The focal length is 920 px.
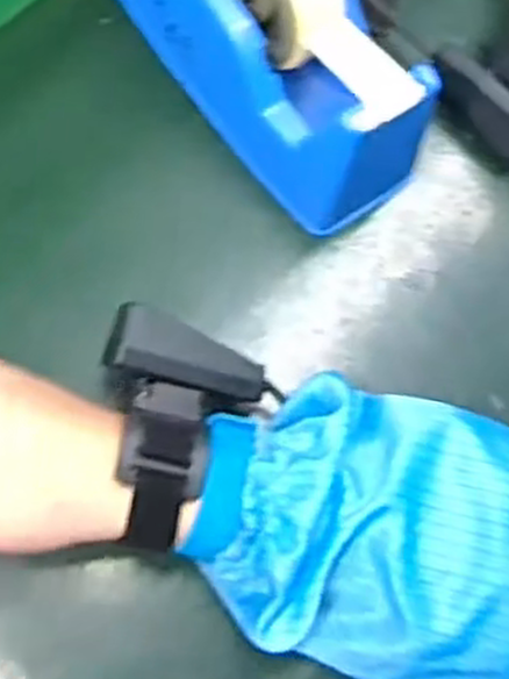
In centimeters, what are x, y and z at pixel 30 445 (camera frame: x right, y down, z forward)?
(-8.8, 4.0, 36.4)

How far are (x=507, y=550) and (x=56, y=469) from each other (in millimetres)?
174

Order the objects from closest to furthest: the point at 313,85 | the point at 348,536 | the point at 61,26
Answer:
the point at 348,536 → the point at 313,85 → the point at 61,26

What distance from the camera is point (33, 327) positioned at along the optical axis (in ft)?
1.53

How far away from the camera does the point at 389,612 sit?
15.02 inches

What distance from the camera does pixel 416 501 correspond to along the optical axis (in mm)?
376

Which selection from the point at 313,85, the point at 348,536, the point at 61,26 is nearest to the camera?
the point at 348,536

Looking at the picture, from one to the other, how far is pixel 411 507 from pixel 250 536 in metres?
0.06

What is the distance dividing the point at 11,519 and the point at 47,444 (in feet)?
0.10

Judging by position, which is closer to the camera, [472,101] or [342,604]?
[342,604]

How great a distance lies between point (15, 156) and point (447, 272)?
0.784ft

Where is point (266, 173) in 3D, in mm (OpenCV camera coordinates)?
(6, -87, 474)

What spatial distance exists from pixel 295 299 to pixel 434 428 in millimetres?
128

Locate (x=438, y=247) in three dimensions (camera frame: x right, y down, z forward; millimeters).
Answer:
(97, -51, 494)

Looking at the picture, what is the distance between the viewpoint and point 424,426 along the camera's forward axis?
38.8 centimetres

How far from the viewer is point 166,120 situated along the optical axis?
1.653 ft

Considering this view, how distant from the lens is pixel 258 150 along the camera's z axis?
46.8cm

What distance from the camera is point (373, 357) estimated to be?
0.48 m

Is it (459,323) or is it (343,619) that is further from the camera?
(459,323)

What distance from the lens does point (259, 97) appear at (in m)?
0.45

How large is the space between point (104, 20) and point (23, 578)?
30.3 cm

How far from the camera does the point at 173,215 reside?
1.628 ft
